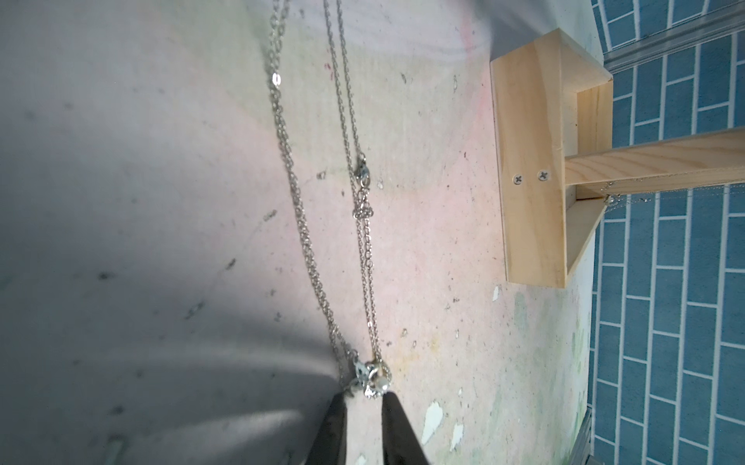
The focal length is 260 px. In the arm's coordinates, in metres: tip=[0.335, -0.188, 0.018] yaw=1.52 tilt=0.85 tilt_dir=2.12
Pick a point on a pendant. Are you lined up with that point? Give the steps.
Pendant: pixel (370, 376)
Going straight down, the gripper lands at: (349, 387)
Offset right in the image: about 0.011 m
Offset up in the image: about 0.001 m
Image right, in the arm's axes = (cos(yaw), sin(yaw)) = (cos(1.52), sin(1.52)) = (0.051, 0.999)
Image up, in the arm's axes = (-sin(yaw), cos(yaw)) = (-0.999, 0.051)
Move = offset right * image right + offset up * image up = 0.011 * (0.051, 0.999) + 0.001 * (-0.999, 0.051) = (0.000, 0.011) m
Goal = tip + move = (0.335, -0.188) + (0.000, 0.011) = (0.335, -0.177) m
Length of the move = sqrt(0.000^2 + 0.011^2) = 0.011 m
Lined up (within 0.02 m)? 0.011 < 0.02, so yes
